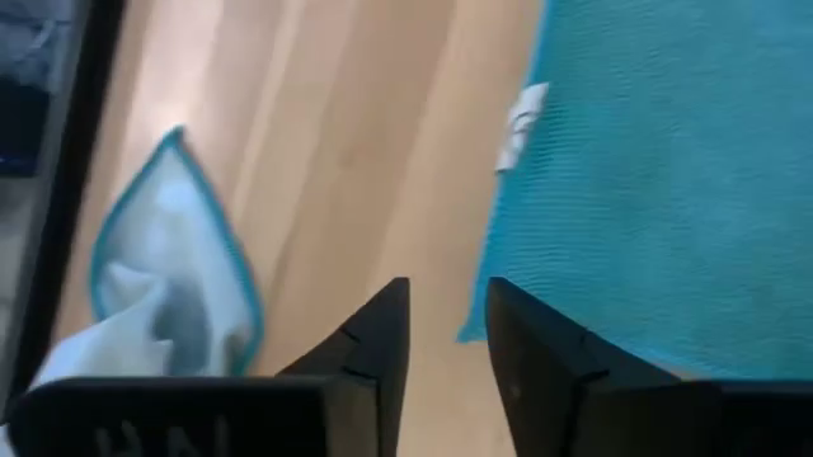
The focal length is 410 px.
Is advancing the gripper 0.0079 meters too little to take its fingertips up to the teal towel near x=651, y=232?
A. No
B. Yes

B. Yes

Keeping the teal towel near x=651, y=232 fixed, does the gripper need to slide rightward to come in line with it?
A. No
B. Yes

B. Yes

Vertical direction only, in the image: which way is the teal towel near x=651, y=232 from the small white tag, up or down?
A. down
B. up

A. down

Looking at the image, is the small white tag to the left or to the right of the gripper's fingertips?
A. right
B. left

A. right

